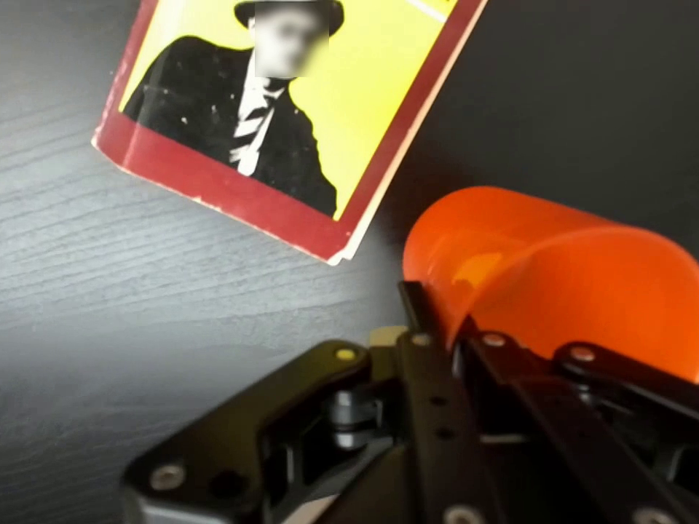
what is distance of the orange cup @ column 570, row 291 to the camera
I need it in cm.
It's 18.9 cm away.
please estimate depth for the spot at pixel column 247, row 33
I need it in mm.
180 mm, roughly.
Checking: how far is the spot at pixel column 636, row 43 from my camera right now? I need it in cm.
22.2 cm.
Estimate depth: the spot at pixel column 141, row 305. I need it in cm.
22.6 cm from the camera.
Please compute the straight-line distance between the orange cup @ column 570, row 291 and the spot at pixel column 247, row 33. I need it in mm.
I'd say 142 mm.
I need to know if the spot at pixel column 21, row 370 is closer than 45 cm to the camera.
yes
